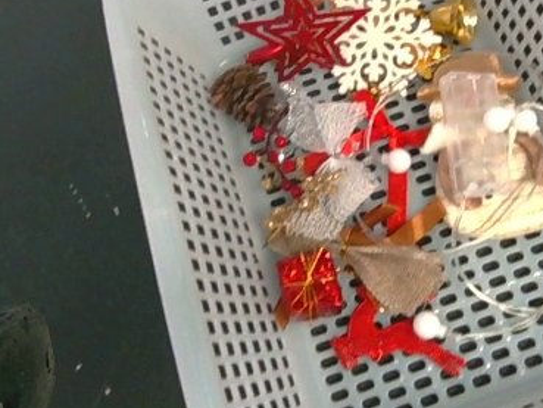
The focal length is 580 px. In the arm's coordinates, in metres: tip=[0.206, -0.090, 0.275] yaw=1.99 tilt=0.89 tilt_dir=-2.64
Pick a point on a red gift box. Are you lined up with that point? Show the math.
Red gift box: at (312, 295)
Where the gripper would land if lowered straight down: (372, 389)
Error right in the image ≈ -0.031 m
Error up in the image ≈ 0.047 m
Image right, in the arm's axes = (cos(yaw), sin(yaw)) = (cos(1.99), sin(1.99)) = (-0.407, 0.913)
Image up, in the arm's axes = (-sin(yaw), cos(yaw)) = (-0.913, -0.407)
Move = error right * image right + error up * image up = -0.031 * (-0.407, 0.913) + 0.047 * (-0.913, -0.407) = (-0.030, -0.047) m
Target = tip + move = (0.206, -0.090) + (-0.030, -0.047) = (0.176, -0.137) m
Length of the move = sqrt((-0.030)^2 + (-0.047)^2) = 0.056 m
Lined up (within 0.02 m)? 0.056 >= 0.02, so no
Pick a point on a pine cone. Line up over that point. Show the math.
Pine cone: at (240, 90)
Where the gripper would land if lowered straight down: (372, 389)
Error right in the image ≈ -0.080 m
Error up in the image ≈ 0.177 m
Image right, in the arm's axes = (cos(yaw), sin(yaw)) = (cos(1.99), sin(1.99)) = (-0.407, 0.913)
Image up, in the arm's axes = (-sin(yaw), cos(yaw)) = (-0.913, -0.407)
Move = error right * image right + error up * image up = -0.080 * (-0.407, 0.913) + 0.177 * (-0.913, -0.407) = (-0.129, -0.145) m
Target = tip + move = (0.206, -0.090) + (-0.129, -0.145) = (0.077, -0.235) m
Length of the move = sqrt((-0.129)^2 + (-0.145)^2) = 0.194 m
Lined up already (within 0.02 m)? 0.194 >= 0.02, so no
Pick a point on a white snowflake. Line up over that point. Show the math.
White snowflake: at (381, 46)
Where the gripper would land if lowered straight down: (372, 389)
Error right in the image ≈ 0.012 m
Error up in the image ≈ 0.215 m
Image right, in the arm's axes = (cos(yaw), sin(yaw)) = (cos(1.99), sin(1.99)) = (-0.407, 0.913)
Image up, in the arm's axes = (-sin(yaw), cos(yaw)) = (-0.913, -0.407)
Move = error right * image right + error up * image up = 0.012 * (-0.407, 0.913) + 0.215 * (-0.913, -0.407) = (-0.201, -0.077) m
Target = tip + move = (0.206, -0.090) + (-0.201, -0.077) = (0.005, -0.167) m
Length of the move = sqrt((-0.201)^2 + (-0.077)^2) = 0.215 m
Lined up already (within 0.02 m)? 0.215 >= 0.02, so no
